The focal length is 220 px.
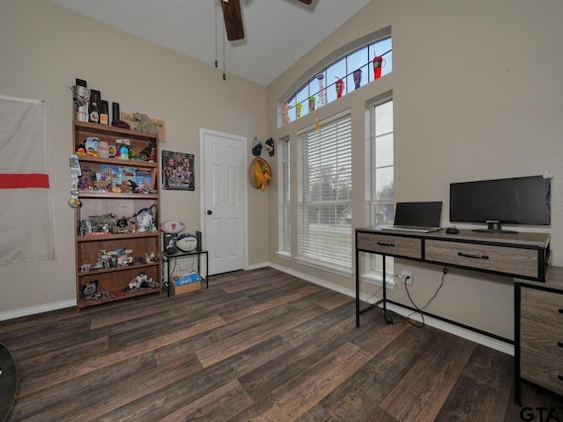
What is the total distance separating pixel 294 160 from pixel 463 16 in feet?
7.21

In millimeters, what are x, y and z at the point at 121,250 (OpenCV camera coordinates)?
(-1945, 482, 2652)

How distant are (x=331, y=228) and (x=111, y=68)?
3.37m

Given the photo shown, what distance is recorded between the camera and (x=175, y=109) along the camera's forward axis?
3057mm

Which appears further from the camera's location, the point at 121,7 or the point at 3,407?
the point at 121,7

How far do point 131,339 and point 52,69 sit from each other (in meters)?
2.87

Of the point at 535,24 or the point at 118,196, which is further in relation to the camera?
the point at 118,196

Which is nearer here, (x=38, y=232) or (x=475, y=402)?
(x=475, y=402)

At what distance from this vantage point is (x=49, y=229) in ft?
7.53

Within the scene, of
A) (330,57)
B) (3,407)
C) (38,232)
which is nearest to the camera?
(3,407)

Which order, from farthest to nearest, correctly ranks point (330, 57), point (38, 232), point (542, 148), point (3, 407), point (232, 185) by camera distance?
point (232, 185) → point (330, 57) → point (38, 232) → point (542, 148) → point (3, 407)

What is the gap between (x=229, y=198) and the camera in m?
3.55

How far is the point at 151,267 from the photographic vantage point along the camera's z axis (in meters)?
2.85

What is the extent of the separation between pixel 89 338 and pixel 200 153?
2.41 m

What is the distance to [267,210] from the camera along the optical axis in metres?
4.00

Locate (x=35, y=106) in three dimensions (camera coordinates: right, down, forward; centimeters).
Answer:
(-251, -107, 223)

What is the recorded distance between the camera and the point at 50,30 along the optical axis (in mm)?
2317

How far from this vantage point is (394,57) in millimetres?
2133

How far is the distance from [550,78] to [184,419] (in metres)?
2.93

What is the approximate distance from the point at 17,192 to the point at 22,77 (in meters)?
1.15

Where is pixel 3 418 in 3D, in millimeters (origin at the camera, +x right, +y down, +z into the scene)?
(-1324, 990, 1042)

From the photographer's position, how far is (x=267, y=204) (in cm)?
399

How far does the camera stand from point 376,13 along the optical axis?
227cm
